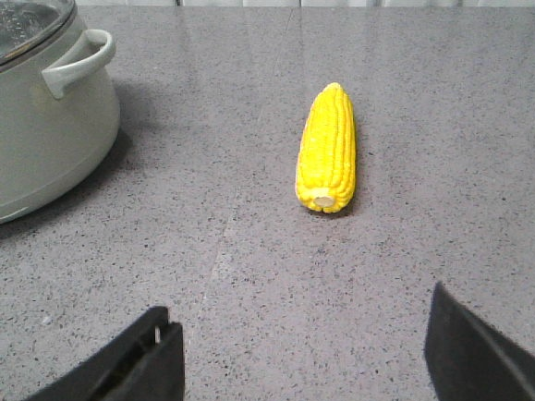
Supposing the image were spun a quarter turn twice, would the pot side handle at (75,65) lie to the left or right of the corn at (325,171)?
right
In top-left-origin pixel coordinates, would checking whether the y of the corn at (325,171) exceeds the y of the pot side handle at (75,65) return true?
yes
If you push the pot side handle at (75,65) toward the centre of the photo, on which side of it are you, left or right?
left
